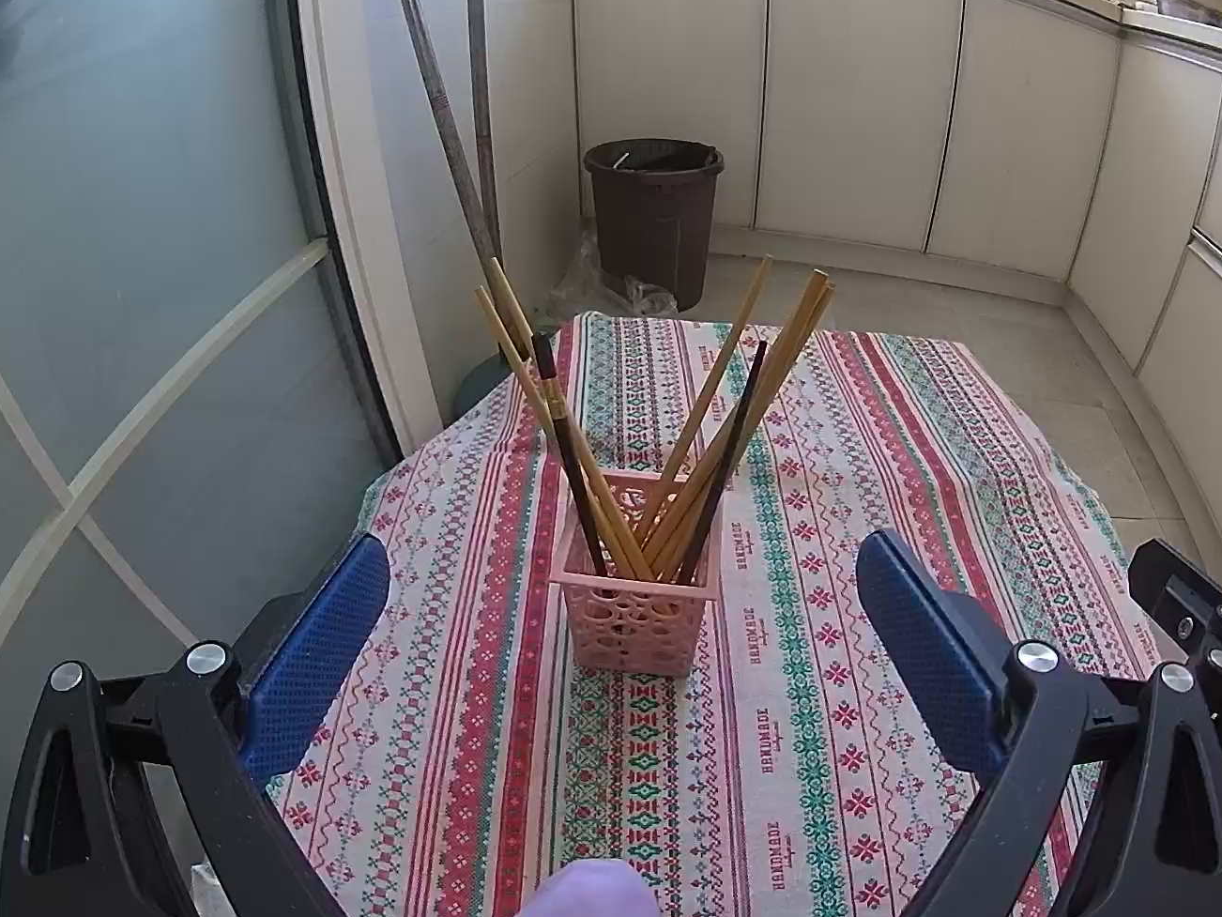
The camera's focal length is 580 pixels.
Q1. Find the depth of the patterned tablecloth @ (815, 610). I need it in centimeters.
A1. 34.3 centimeters.

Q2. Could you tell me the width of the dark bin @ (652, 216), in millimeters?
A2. Around 221 millimeters across.

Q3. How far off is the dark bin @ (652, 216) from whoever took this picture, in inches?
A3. 39.2 inches.

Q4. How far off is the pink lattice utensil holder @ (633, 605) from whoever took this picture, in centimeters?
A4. Estimated at 26.1 centimeters.

